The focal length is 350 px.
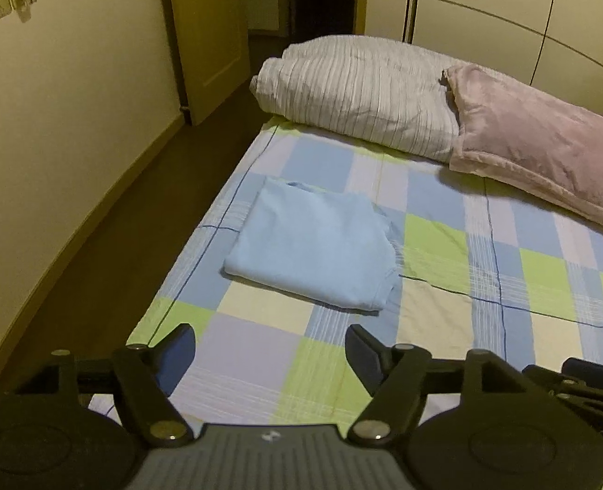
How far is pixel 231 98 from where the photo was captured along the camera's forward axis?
1.696m

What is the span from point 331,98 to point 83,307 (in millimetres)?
991

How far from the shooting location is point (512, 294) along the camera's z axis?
603 millimetres

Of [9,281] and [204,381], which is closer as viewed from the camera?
[204,381]

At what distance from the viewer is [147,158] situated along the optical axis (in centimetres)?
131.2

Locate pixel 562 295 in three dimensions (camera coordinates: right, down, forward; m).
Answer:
(0.594, 0.109, 0.609)

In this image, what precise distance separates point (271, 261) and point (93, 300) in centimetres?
80.8

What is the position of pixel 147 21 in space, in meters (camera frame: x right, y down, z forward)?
(-0.563, -0.851, 1.005)

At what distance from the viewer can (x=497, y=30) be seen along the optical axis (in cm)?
162.7

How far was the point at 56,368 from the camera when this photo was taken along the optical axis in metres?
0.072

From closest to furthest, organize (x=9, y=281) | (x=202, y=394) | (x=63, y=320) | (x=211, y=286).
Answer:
(x=202, y=394), (x=211, y=286), (x=9, y=281), (x=63, y=320)

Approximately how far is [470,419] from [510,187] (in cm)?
92.9

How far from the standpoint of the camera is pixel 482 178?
0.784m

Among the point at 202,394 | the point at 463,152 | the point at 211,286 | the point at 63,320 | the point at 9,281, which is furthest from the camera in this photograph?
the point at 63,320

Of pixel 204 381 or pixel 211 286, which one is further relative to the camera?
pixel 211 286

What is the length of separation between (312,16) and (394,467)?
2771 mm

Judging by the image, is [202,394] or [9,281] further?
[9,281]

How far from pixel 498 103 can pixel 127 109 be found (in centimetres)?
121.2

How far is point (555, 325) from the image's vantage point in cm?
55.5

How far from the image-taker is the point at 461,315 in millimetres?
563

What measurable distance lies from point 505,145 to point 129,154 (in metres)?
1.264

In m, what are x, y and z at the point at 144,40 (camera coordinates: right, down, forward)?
(-0.577, -0.782, 1.037)

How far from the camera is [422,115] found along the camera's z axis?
0.721 m
